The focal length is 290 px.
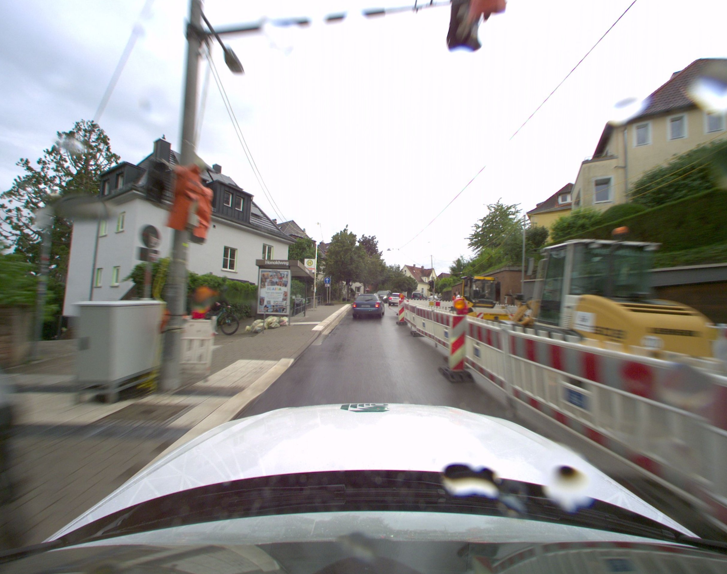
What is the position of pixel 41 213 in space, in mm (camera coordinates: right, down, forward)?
(-6934, -1567, 6212)

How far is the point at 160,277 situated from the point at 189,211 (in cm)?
604

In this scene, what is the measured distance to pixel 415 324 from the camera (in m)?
11.0

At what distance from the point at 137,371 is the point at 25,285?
379 cm

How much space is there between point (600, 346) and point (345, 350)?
541 cm

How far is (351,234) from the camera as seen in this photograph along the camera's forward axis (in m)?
33.3

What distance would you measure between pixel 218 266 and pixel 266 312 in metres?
9.15

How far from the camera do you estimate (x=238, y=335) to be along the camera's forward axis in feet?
33.9

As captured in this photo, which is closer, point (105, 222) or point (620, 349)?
point (620, 349)

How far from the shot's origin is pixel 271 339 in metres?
9.16

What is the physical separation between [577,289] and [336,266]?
2802 centimetres

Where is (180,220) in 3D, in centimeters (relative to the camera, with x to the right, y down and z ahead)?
(-268, -96, 424)

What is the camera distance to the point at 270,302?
1215cm

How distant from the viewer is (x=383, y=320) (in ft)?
52.2

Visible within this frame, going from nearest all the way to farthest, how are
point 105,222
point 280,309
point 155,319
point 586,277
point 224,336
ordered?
1. point 155,319
2. point 586,277
3. point 224,336
4. point 280,309
5. point 105,222

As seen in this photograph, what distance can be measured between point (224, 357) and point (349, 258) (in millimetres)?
25091

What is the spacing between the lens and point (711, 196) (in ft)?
28.2

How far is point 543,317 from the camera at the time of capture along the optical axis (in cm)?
603

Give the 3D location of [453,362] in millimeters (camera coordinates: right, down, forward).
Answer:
(1646, 1379, 5382)

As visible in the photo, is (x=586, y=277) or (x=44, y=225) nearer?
(x=586, y=277)

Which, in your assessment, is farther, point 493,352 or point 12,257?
point 12,257

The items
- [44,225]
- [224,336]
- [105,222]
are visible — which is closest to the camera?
[44,225]

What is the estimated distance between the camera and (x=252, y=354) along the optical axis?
6904 mm
